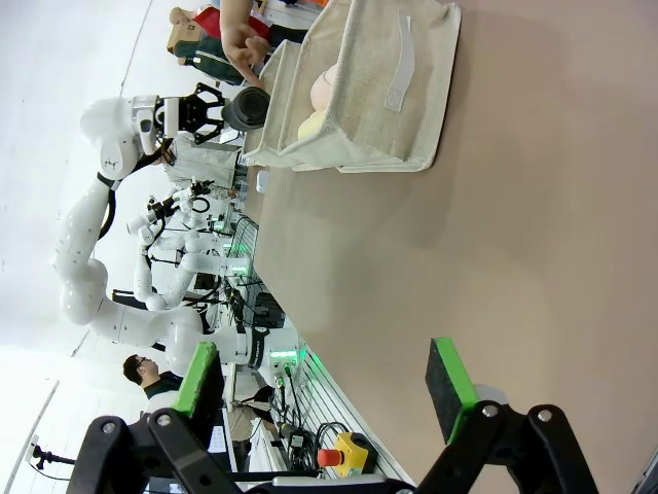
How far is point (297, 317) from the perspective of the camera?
73.9 cm

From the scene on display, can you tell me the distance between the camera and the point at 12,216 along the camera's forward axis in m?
3.322

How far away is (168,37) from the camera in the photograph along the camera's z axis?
151.45 inches

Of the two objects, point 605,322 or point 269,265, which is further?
point 269,265

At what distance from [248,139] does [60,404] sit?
3.758 metres

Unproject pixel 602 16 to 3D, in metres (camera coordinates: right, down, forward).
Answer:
(0.214, -0.186, 0.191)

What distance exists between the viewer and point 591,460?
0.576 feet

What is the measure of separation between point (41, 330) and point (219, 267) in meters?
3.454

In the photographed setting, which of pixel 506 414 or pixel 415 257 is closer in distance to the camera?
pixel 506 414

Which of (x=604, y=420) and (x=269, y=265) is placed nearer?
(x=604, y=420)

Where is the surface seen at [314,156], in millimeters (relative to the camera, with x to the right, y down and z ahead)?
(-22, -132, 496)

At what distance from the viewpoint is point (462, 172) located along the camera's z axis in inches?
13.73

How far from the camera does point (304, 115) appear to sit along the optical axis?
0.599 m

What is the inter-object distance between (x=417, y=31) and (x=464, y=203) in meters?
0.208

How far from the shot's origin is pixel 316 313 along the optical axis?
0.650 meters

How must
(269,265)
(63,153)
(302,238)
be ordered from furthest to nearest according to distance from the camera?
(63,153), (269,265), (302,238)

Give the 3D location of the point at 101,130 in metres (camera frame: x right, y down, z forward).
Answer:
(-0.468, -0.254, 0.634)

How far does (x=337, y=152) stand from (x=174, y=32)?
15.377ft

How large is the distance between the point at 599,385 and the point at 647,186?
0.131 metres

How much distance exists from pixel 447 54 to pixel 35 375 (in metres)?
4.776

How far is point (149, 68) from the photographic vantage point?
383.6 cm

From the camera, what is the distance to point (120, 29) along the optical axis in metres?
3.507

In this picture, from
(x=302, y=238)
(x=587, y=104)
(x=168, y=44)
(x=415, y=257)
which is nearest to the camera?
(x=587, y=104)
